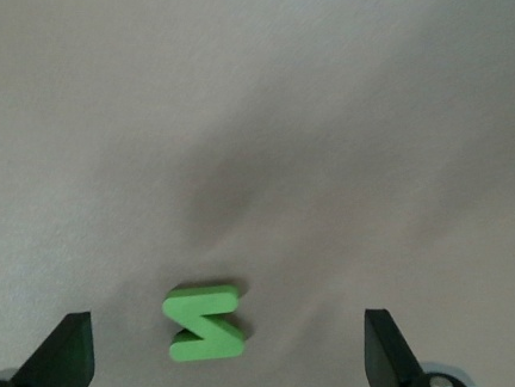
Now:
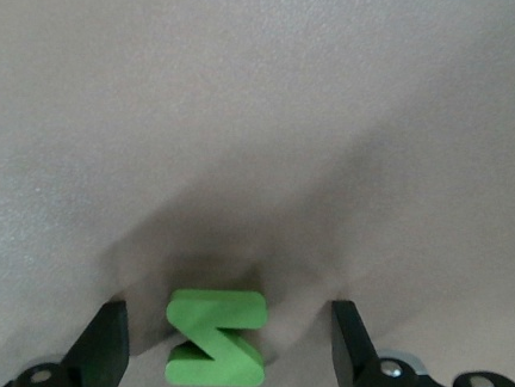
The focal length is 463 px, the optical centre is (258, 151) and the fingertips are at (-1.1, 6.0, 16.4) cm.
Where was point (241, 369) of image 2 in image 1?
[224, 344]
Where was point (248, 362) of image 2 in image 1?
[230, 338]
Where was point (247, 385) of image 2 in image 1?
[230, 355]
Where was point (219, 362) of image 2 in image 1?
[208, 340]
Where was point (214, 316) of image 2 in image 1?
[198, 307]
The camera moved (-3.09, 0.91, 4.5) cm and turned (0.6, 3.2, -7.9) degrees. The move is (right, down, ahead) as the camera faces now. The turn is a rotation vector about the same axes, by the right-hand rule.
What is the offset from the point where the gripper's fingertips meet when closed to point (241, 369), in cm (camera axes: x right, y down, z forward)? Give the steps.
In image 1: (224, 344)
Lens distortion: small
With the camera's turn undone = (224, 344) rotated by (-0.6, -3.2, 7.9) degrees = (171, 343)
Shift in x = 171 - 241 = -70 px
Pixels from centre = 171 - 258 = -87 px
Depth = (focal length * move right - pixels from centre * move ahead) / shift = (463 * (-3.09) - (-87) * 4.5) / (-70) = (-1430.67 - (-391.5)) / (-70) = -1039.17 / (-70) = 14.8 cm
Right of the camera = (x - centre x) * depth / focal length = (241 - 258) * 14.8 / 463 = -0.5 cm
Down from the camera = (y - centre y) * depth / focal length = (369 - 151) * 14.8 / 463 = 7.0 cm
Offset = (right, down, depth) - fingertips = (-0.5, 7.0, 14.8) - (-1.1, 6.0, 16.4) = (0.6, 1.0, -1.6) cm
Is that point where the fingertips would close? yes
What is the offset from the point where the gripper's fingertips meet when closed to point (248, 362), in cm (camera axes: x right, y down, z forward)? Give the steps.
In image 1: (230, 338)
Lens distortion: small
With the camera's turn undone = (230, 338) rotated by (-0.6, -3.2, 7.9) degrees = (178, 337)
Shift in x = 178 - 248 = -70 px
Pixels from centre = 178 - 258 = -80 px
Depth = (focal length * move right - pixels from centre * move ahead) / shift = (463 * (-3.09) - (-80) * 4.5) / (-70) = (-1430.67 - (-360)) / (-70) = -1070.67 / (-70) = 15.3 cm
Right of the camera = (x - centre x) * depth / focal length = (248 - 258) * 15.3 / 463 = -0.3 cm
Down from the camera = (y - centre y) * depth / focal length = (362 - 151) * 15.3 / 463 = 7.0 cm
Offset = (right, down, depth) - fingertips = (-0.3, 7.0, 15.3) - (-1.1, 6.0, 16.4) = (0.8, 1.0, -1.1) cm
Is that point where the fingertips would close? yes
